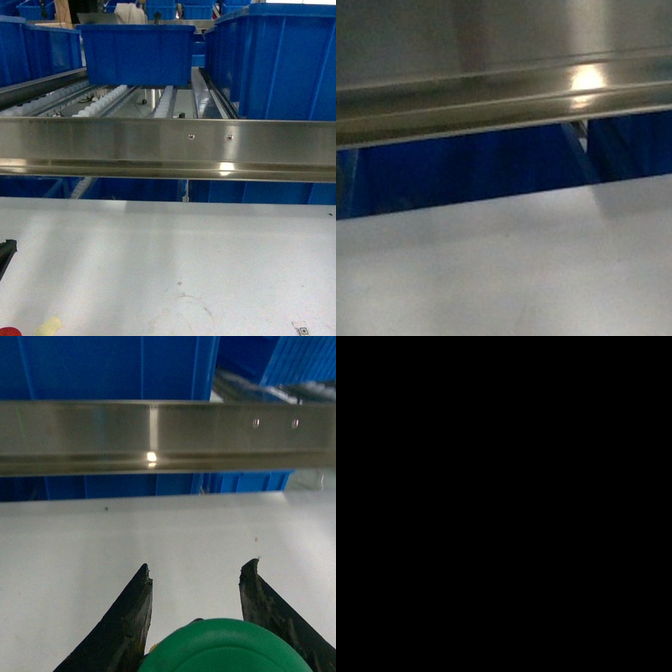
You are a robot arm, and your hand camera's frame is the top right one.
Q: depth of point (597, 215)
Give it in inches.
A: 16.0 inches.
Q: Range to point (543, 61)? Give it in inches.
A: 13.0 inches.
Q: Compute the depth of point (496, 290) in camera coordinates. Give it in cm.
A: 36.0 centimeters.
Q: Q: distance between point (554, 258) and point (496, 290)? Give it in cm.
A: 4.2 centimeters.
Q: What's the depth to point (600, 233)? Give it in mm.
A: 392 millimeters.
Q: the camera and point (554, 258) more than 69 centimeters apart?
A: No.
